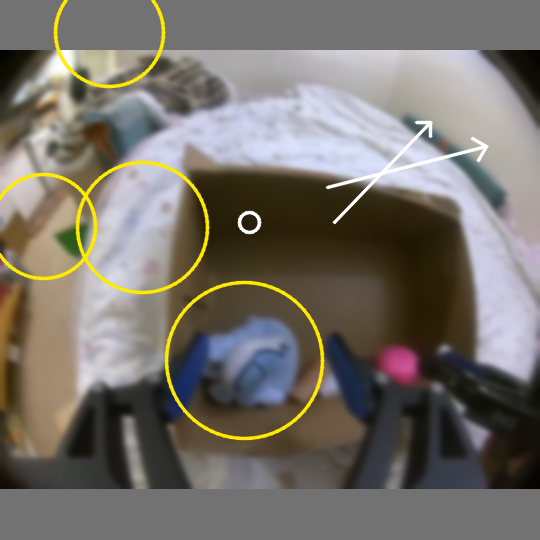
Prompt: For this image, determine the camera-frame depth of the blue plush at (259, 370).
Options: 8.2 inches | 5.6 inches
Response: 5.6 inches

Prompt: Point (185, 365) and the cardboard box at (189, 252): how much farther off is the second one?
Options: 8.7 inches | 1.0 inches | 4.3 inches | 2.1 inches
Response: 2.1 inches

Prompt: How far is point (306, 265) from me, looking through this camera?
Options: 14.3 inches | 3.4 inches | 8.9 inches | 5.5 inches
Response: 8.9 inches

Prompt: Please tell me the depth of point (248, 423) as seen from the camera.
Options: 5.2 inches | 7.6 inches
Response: 5.2 inches

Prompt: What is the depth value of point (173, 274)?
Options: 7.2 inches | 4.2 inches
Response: 4.2 inches

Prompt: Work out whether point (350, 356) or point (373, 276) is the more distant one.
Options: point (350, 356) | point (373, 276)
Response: point (373, 276)

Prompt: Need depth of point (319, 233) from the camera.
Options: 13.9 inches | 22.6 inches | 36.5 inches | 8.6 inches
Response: 8.6 inches

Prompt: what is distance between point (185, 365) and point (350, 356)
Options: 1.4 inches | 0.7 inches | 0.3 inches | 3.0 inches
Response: 3.0 inches

